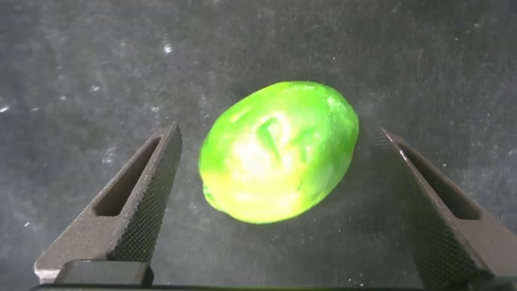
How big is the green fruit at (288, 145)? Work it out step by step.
Physical size ≈ 8.3 cm
Endpoints: (206, 197), (351, 107)
Apparent size = √((351 - 206)² + (197 - 107)²) = 171 px
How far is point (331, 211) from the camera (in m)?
0.177
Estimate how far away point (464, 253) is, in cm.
7.0
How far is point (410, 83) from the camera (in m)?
0.152
